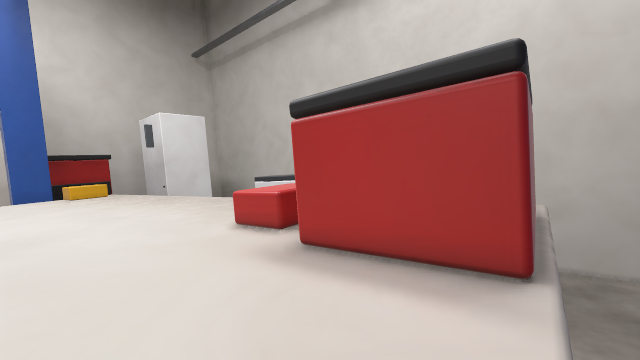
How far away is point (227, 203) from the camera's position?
110.4 centimetres

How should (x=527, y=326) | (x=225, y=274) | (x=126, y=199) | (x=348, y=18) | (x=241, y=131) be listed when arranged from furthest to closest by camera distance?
(x=241, y=131)
(x=348, y=18)
(x=126, y=199)
(x=225, y=274)
(x=527, y=326)

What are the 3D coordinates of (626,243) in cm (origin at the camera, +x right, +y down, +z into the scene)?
(214.2, 44.4, 193.7)

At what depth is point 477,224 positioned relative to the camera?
28.2 cm

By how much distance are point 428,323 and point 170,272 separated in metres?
0.32

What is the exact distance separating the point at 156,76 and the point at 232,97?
1.11m

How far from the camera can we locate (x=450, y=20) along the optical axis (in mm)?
2488

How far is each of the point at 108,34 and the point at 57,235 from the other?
4288 millimetres

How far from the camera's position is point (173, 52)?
438.5 cm

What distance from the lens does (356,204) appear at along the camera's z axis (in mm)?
369

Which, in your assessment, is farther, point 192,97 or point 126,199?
point 192,97

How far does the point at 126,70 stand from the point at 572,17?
193.51 inches

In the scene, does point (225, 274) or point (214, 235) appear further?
point (214, 235)

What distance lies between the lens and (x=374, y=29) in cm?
293.6

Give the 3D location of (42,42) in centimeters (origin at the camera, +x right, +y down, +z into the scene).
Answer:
(-322.5, -159.8, 322.0)

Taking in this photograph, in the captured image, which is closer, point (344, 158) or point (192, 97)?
point (344, 158)

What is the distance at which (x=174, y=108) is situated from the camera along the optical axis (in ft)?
14.36

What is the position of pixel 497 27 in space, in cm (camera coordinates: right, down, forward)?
(146.1, -125.5, 228.1)

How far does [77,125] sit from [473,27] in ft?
14.80

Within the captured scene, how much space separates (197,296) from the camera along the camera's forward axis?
0.29 m

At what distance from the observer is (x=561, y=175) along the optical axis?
2.12m

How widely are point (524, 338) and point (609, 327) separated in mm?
2024

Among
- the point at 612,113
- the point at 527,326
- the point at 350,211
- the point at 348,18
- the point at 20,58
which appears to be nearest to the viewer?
the point at 527,326
